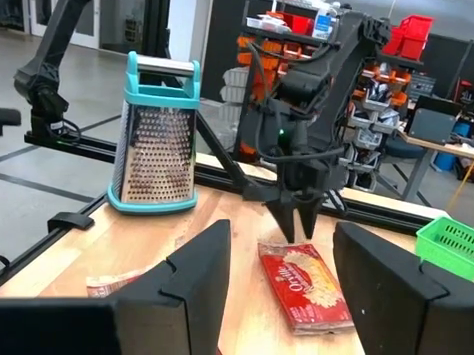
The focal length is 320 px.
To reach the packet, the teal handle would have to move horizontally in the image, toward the right.
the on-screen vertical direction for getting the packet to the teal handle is up
